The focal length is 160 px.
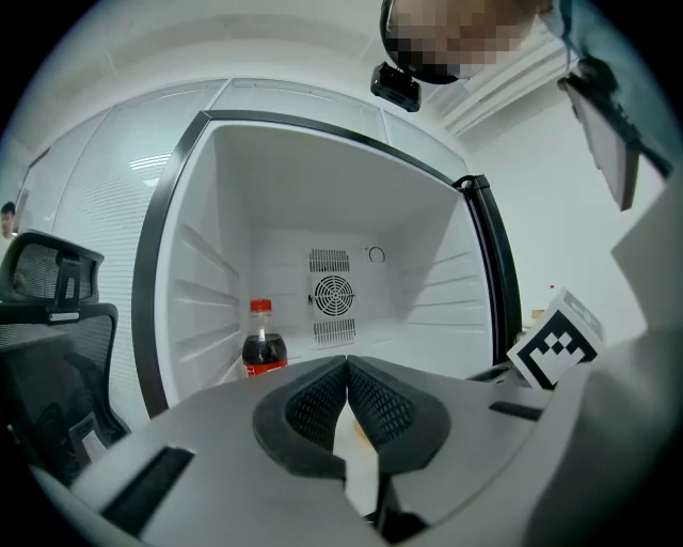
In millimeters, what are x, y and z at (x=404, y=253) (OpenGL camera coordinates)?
(149, 51, -371)

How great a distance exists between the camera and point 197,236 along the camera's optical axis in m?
0.11

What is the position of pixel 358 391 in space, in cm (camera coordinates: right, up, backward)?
(1.0, -7.4, -8.9)

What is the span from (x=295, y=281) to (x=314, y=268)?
0.152 feet

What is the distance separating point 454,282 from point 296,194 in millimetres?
306

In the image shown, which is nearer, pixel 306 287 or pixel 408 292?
pixel 306 287

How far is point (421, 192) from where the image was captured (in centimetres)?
23.5

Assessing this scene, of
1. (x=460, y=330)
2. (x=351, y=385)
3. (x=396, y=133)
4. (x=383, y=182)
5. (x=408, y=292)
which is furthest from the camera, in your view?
(x=396, y=133)

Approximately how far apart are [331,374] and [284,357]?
144 millimetres

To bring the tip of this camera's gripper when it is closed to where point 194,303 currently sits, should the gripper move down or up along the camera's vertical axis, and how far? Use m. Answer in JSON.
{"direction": "up", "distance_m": 0.030}

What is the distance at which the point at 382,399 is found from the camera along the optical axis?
0.224 ft

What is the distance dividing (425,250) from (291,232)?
0.916 ft

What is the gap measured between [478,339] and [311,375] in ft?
0.93

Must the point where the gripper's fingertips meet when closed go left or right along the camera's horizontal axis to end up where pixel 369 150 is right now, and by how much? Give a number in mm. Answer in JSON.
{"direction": "right", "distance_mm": 24}

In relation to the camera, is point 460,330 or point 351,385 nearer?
point 351,385

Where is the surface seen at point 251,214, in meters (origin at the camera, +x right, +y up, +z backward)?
(-0.150, 0.100, -0.234)

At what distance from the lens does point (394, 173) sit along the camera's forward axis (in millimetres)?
196

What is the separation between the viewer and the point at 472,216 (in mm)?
231

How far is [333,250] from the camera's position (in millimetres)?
343

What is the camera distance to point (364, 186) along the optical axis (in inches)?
8.56

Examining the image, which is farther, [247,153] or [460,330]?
[460,330]

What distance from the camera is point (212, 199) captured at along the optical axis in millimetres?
126

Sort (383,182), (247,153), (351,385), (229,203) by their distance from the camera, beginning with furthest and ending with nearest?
(383,182) > (229,203) > (247,153) > (351,385)

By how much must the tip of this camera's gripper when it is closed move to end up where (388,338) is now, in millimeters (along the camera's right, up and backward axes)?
(101, -96, -248)

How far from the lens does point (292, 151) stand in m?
0.15

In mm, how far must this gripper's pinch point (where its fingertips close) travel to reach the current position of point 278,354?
137

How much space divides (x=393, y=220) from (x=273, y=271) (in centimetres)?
25.9
